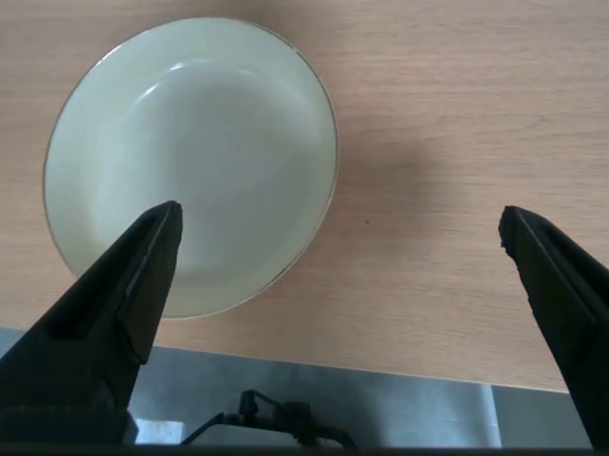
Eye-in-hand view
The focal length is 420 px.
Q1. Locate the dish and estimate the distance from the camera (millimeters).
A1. (195,159), 221 mm

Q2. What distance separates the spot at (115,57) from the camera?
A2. 210 mm

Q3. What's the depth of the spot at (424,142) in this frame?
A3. 204 mm

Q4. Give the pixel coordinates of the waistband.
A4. This photo doesn't show any waistband.

